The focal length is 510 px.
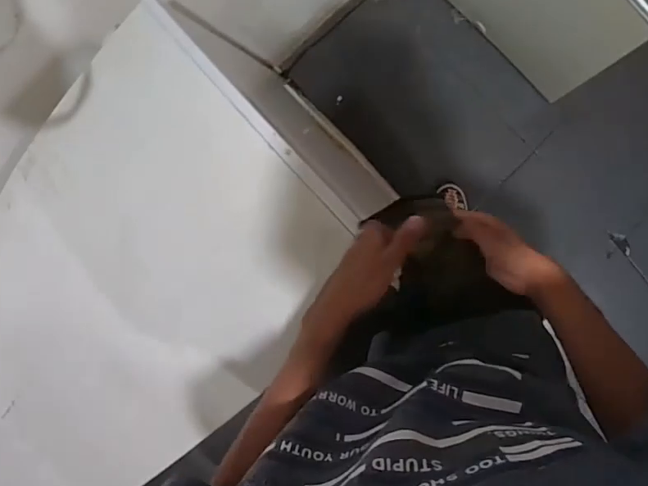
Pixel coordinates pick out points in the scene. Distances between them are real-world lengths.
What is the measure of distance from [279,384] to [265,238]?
0.831 feet

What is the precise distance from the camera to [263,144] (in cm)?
65.7

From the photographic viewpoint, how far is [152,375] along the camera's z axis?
75.8cm

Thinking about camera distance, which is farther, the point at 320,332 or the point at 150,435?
the point at 150,435

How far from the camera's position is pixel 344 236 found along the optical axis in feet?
2.132

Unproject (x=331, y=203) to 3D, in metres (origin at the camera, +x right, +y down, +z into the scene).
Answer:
(0.009, -0.051, 0.650)

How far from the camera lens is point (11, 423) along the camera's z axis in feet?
2.801

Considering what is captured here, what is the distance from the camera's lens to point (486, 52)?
1322 mm

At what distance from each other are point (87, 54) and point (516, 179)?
45.70 inches

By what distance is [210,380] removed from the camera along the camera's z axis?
0.732 m

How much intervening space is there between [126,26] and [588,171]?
1.254 meters

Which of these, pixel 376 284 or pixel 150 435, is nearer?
pixel 376 284

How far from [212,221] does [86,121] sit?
27.4 cm

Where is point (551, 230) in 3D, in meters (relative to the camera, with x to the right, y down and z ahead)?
(0.655, -0.023, 1.357)

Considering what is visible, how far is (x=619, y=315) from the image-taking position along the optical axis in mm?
1327

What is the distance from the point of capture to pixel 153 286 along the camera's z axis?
0.735 m

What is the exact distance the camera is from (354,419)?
1.425 ft

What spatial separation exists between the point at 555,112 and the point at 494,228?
3.144ft

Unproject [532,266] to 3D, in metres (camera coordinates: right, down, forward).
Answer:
(0.226, 0.031, 0.520)

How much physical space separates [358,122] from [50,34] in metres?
0.969
